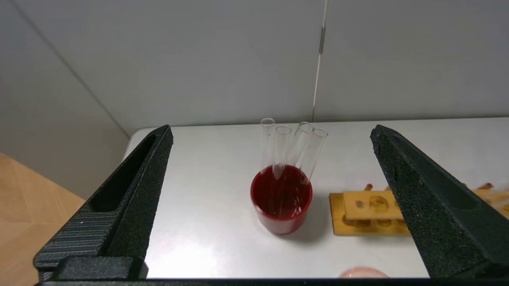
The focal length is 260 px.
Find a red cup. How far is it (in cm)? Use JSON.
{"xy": [281, 196], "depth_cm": 40.0}
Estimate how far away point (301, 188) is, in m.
0.368
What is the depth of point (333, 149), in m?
0.484
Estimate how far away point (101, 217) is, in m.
0.072
